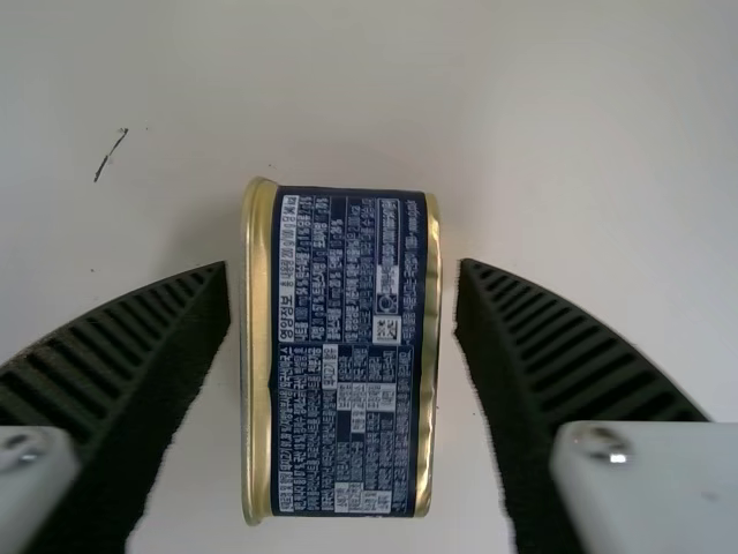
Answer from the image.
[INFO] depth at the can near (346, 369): 120 mm
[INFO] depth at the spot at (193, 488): 181 mm
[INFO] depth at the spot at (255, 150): 167 mm
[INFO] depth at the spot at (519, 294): 112 mm
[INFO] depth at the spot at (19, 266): 176 mm
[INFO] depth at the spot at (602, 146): 165 mm
